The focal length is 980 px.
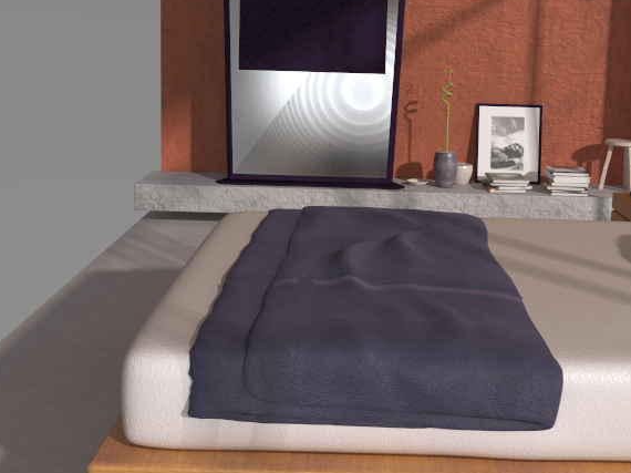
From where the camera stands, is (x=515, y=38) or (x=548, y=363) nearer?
(x=548, y=363)

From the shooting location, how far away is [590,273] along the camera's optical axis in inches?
126

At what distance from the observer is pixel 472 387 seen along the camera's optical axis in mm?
2323

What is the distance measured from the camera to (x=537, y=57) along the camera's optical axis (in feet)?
22.1

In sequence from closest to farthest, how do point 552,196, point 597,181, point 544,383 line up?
point 544,383 → point 552,196 → point 597,181

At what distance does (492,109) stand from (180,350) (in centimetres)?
481

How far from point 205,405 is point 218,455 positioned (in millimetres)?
150

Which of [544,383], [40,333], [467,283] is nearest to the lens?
[544,383]

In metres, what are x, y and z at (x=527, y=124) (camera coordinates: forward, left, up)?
(6.81, -1.49, 0.78)

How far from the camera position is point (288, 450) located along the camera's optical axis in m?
2.44

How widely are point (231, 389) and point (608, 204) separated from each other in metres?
4.55

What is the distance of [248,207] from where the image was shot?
6.48m

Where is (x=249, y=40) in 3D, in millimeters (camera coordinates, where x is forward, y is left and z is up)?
(6389, 431, 1282)

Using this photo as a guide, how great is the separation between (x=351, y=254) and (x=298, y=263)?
0.17 m

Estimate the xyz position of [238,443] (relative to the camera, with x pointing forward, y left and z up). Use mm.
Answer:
(2430, 185, -501)

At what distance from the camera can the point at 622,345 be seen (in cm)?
247

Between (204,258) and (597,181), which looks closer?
(204,258)

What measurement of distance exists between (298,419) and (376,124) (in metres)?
4.23

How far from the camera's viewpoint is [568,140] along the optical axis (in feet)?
22.5

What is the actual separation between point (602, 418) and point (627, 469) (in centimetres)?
14

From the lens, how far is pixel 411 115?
6871 mm

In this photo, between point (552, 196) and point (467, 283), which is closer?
point (467, 283)

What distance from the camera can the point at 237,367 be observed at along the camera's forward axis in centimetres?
237
